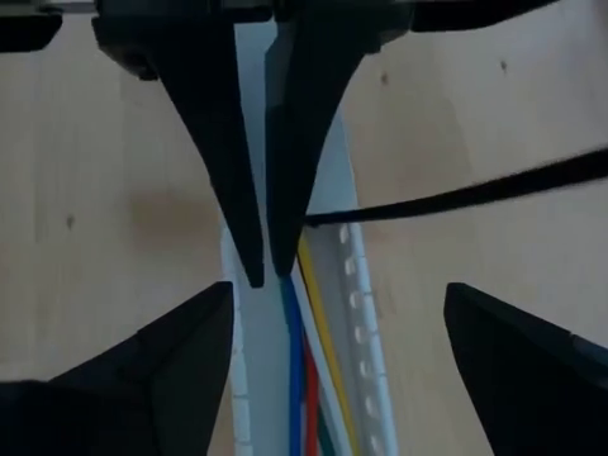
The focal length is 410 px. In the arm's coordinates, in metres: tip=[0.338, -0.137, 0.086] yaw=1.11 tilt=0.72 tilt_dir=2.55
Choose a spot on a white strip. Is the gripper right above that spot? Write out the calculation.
White strip: at (309, 323)
Spot straight below the gripper: (299, 333)
Error right in the image ≈ 0.004 m
Error up in the image ≈ 0.004 m
Image right, in the arm's axes = (cos(yaw), sin(yaw)) = (cos(1.11), sin(1.11)) = (0.445, 0.896)
Image up, in the arm's axes = (-sin(yaw), cos(yaw)) = (-0.896, 0.445)
Move = error right × image right + error up × image up = 0.004 × (0.445, 0.896) + 0.004 × (-0.896, 0.445) = (-0.002, 0.005) m
Goal = tip + move = (0.338, -0.137) + (-0.002, 0.005) = (0.336, -0.132) m
Distance to move = √((-0.002)² + 0.005²) = 0.005 m
Lined up (within 0.02 m)? 0.005 < 0.02, so yes
